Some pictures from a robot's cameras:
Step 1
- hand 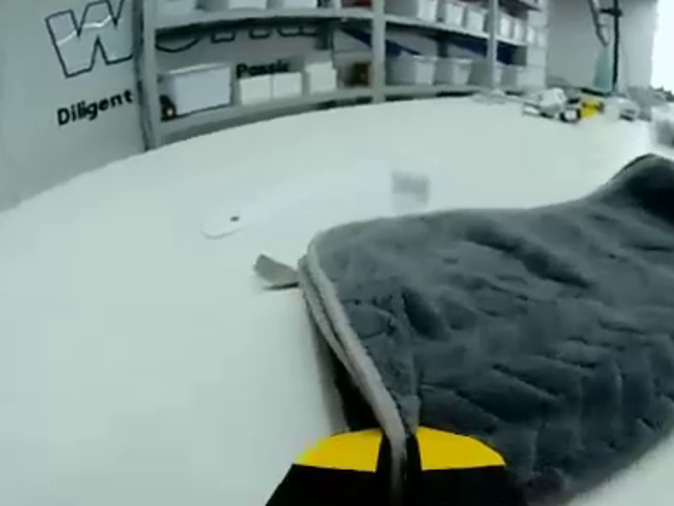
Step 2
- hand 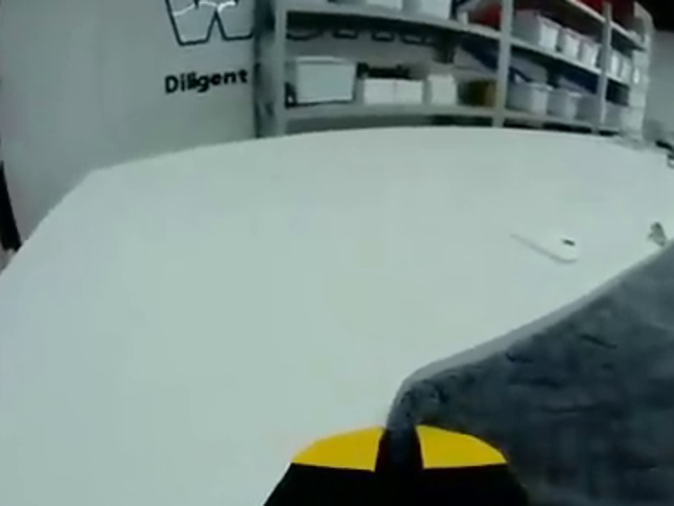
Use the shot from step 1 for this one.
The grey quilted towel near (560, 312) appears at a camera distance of 14.9 cm.
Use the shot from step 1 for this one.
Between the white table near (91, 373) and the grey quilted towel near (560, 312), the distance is 25.2 cm.
